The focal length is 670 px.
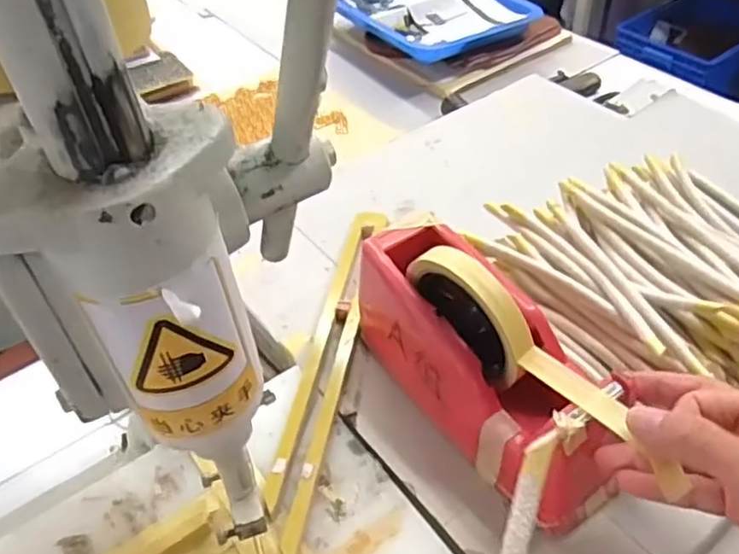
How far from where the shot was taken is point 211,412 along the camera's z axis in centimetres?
28.4

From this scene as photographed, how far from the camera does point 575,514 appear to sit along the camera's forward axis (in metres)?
0.39

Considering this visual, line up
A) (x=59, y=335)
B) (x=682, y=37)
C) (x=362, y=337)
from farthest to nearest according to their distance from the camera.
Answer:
(x=682, y=37) → (x=362, y=337) → (x=59, y=335)

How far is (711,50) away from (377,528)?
2.07 meters

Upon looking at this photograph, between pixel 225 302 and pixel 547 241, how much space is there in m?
0.30

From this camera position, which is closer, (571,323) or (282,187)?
(282,187)

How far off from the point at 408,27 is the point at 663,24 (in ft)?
5.00

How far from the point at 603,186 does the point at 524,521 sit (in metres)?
0.37

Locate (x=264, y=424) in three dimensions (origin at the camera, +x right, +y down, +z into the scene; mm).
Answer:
(-72, 101, 466)

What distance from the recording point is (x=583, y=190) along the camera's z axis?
52.2cm

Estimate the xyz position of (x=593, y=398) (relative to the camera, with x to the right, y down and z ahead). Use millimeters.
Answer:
(117, 63, 349)

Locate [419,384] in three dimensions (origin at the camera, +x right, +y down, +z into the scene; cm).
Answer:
(3.3, 7.1, 44.7)

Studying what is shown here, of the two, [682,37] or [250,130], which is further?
[682,37]

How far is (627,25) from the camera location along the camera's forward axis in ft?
6.56

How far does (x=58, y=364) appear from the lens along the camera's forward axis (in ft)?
0.84

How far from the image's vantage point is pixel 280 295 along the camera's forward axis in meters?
0.55

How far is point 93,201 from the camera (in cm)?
20.5

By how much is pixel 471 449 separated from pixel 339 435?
0.294ft

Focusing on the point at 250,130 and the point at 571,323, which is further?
the point at 250,130

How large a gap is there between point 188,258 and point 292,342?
28.8cm

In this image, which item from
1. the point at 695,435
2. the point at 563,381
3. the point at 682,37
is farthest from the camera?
the point at 682,37

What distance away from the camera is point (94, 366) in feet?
0.86

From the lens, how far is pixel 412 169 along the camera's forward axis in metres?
0.66
